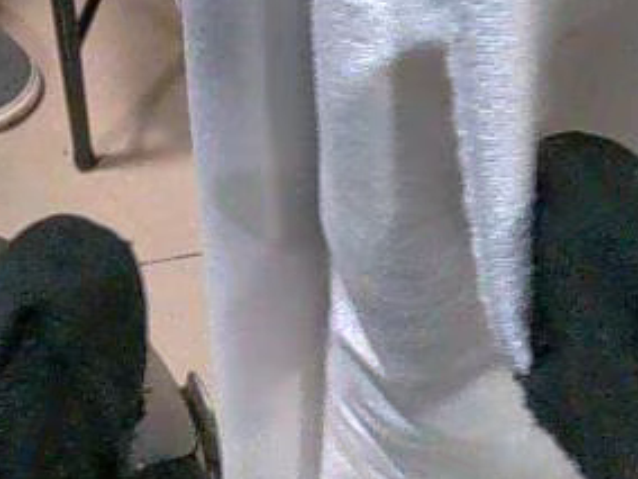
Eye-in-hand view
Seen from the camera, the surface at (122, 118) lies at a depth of 97.5 centimetres.
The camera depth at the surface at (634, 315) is 7.2 centimetres.
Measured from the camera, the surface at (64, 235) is 9.5 centimetres away.
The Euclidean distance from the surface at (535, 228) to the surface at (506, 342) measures 1.2 centimetres.
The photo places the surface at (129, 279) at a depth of 9.6 centimetres.
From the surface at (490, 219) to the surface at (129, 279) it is 3.8 centimetres.
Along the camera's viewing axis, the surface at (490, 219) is 8.5 centimetres out.
